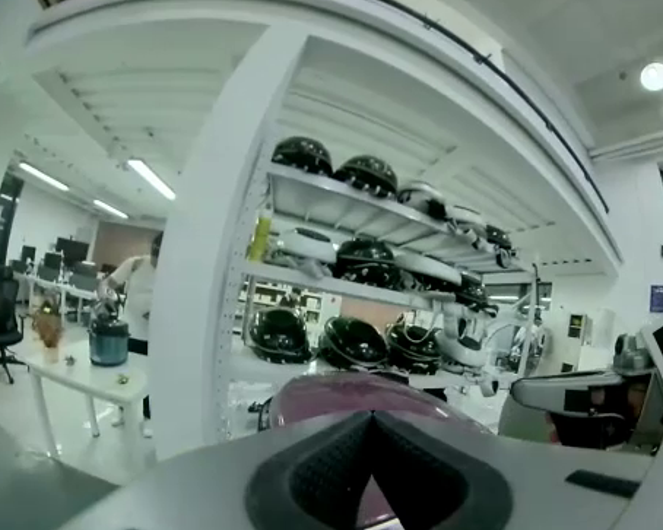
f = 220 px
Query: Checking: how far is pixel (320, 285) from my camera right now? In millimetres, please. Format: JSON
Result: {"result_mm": 903}
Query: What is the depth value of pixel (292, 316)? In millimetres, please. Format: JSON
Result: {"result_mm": 1135}
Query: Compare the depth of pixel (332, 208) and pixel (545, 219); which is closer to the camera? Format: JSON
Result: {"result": "pixel (332, 208)"}
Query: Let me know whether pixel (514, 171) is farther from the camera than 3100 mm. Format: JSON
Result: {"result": false}
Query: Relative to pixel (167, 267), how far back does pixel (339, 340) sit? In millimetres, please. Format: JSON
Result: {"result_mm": 385}
